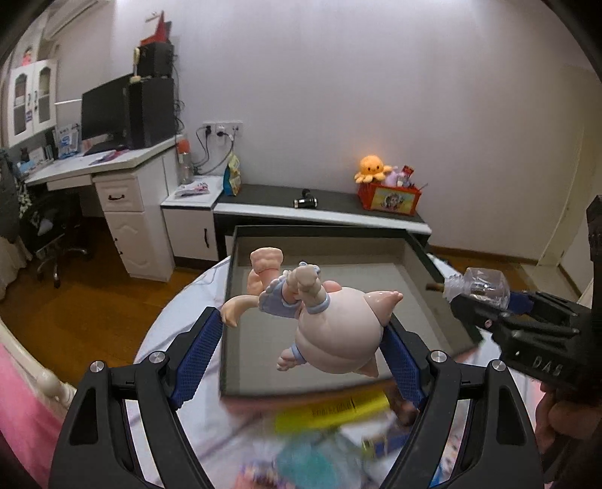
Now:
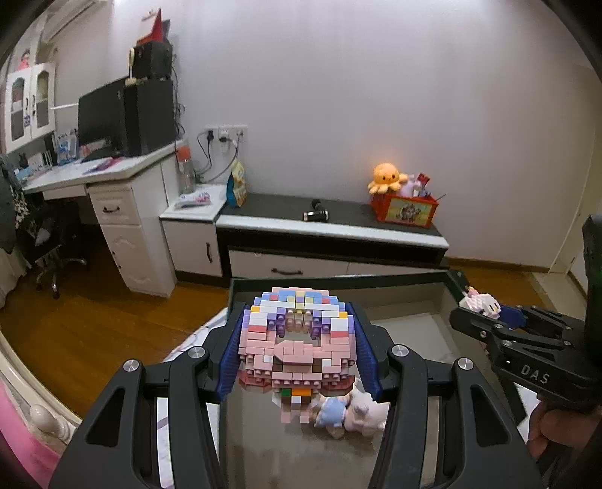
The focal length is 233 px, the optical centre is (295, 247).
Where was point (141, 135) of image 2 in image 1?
[144, 129]
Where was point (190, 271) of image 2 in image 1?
[188, 257]
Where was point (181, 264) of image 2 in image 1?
[179, 250]
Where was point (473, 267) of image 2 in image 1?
[458, 256]
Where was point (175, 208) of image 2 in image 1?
[175, 197]
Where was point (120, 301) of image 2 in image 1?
[121, 287]
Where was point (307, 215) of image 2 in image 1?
[297, 203]
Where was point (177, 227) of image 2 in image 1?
[177, 213]
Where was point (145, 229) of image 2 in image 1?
[147, 216]
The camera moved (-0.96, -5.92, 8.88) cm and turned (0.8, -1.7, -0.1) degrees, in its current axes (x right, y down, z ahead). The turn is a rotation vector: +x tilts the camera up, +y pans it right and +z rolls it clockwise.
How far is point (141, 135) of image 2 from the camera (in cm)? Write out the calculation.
Match in image 1: (144, 129)
Lens distortion: too large to triangulate
Depth: about 78.9 cm
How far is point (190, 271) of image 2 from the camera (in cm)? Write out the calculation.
Match in image 1: (188, 257)
Lens distortion: too large to triangulate
Depth: about 118.8 cm
